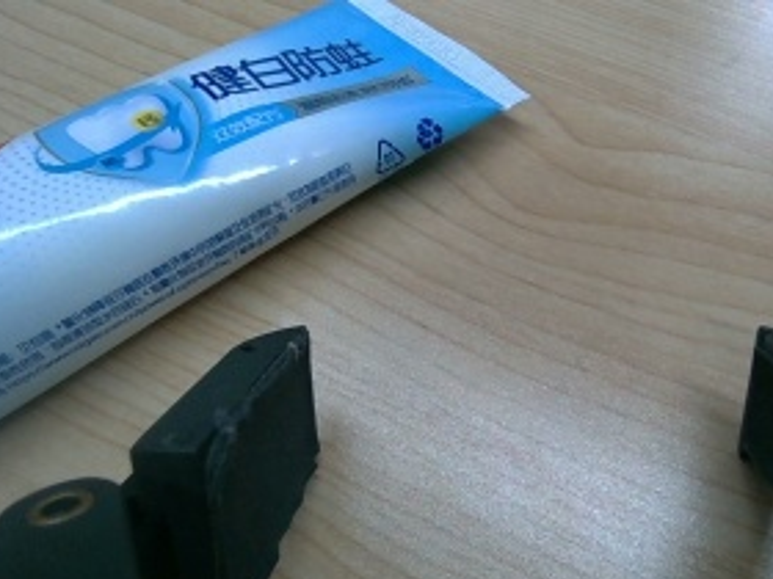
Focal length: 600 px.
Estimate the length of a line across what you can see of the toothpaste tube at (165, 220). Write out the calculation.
Physical size ≈ 3.9 cm
Endpoints: (95, 106), (205, 284)
Apparent size = √((205 - 95)² + (284 - 106)²) = 209 px
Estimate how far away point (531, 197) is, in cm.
13.3
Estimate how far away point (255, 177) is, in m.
0.109
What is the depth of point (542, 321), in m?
0.118
